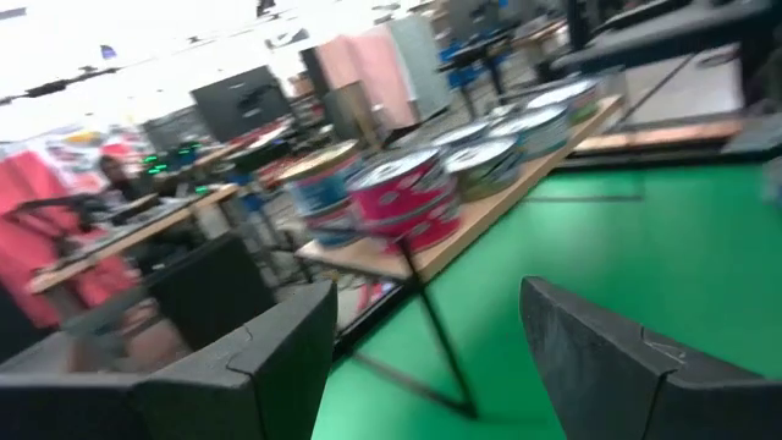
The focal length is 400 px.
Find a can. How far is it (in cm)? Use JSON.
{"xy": [403, 182], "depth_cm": 29.9}
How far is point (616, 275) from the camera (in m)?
0.424
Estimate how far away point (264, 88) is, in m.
3.019
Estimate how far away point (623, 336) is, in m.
0.070
